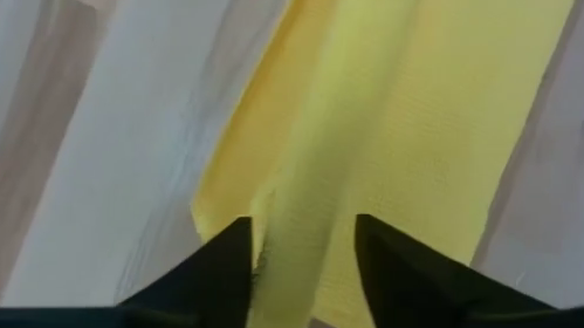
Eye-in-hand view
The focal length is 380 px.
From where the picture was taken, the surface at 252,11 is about 15.1 cm away.
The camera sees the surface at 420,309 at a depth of 7.0 cm.
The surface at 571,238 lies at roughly 15.2 cm from the camera.
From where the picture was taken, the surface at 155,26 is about 15.0 cm away.
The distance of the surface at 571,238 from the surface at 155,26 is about 18.4 cm.
